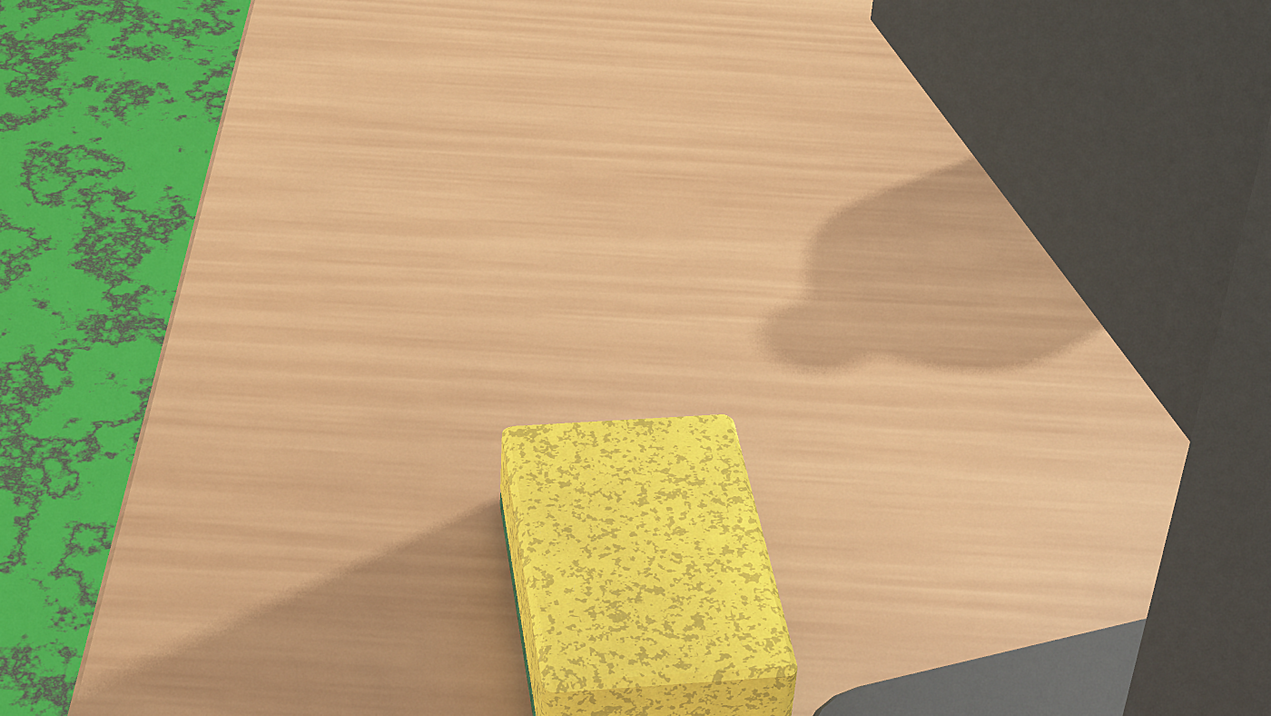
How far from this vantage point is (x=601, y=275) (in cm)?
92.5

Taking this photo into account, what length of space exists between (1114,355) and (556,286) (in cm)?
18.8

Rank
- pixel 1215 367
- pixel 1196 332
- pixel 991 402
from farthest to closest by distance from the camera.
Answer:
pixel 991 402 → pixel 1196 332 → pixel 1215 367

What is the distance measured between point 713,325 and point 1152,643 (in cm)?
27.8

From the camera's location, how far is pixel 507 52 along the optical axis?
40.36 inches

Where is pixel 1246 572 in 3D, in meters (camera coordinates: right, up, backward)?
(0.137, -0.048, -0.611)

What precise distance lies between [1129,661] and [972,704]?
0.051 m

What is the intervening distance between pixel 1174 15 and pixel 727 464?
0.220 meters

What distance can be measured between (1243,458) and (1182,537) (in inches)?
1.55

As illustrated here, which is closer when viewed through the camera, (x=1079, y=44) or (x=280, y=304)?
(x=1079, y=44)

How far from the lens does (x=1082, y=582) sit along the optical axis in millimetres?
823

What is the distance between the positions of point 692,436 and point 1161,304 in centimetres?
18.1

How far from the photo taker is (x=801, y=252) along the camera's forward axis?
94.1cm

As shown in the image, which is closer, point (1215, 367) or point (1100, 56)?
point (1215, 367)

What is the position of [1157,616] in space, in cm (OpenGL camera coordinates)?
(12.5, -6.2, -65.5)

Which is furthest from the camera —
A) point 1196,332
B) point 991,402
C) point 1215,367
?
point 991,402

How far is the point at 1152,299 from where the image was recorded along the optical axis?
684 millimetres

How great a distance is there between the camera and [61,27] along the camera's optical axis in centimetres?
254.8

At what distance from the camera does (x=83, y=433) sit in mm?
2120

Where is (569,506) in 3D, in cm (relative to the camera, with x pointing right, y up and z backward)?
(-1.9, -4.3, -79.0)

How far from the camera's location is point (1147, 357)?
69.2cm

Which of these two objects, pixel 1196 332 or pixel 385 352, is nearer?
pixel 1196 332

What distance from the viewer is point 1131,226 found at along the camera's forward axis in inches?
27.07
